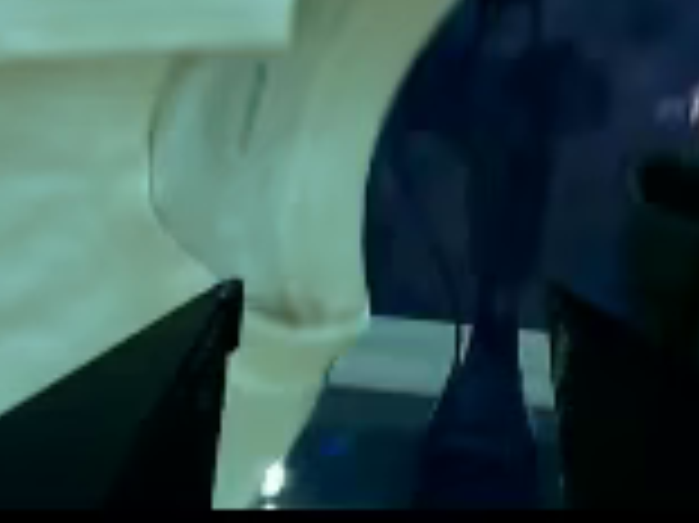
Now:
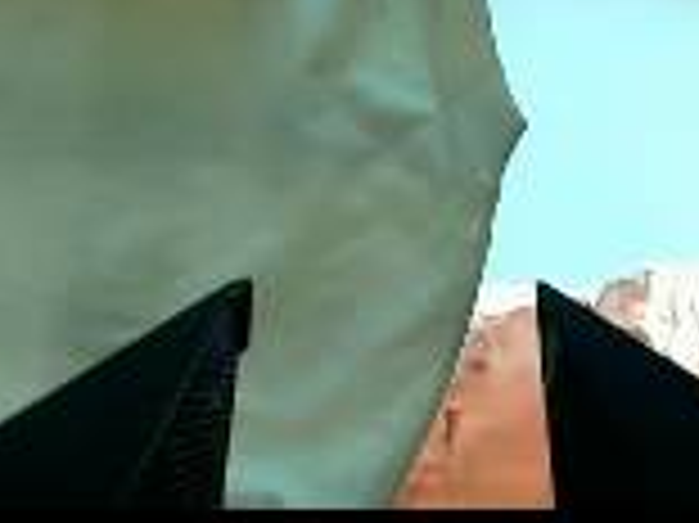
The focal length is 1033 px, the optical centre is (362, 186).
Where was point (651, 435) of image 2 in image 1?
on the gripper
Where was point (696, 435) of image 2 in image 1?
on the gripper
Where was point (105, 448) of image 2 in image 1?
on the gripper
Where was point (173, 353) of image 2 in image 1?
on the gripper
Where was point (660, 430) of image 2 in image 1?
on the gripper
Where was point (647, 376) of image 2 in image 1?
on the gripper
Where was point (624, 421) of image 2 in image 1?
on the gripper
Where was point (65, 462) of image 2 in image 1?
on the gripper
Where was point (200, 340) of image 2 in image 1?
on the gripper
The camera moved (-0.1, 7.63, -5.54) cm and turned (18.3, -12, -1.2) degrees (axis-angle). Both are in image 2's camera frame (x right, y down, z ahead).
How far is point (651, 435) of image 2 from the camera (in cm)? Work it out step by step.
In image 1: it moves with the camera, so can't triangulate
Depth by eye ≈ 11.4 cm
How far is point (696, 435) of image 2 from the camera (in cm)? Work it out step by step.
In image 1: it moves with the camera, so can't triangulate
Depth by eye ≈ 11.2 cm
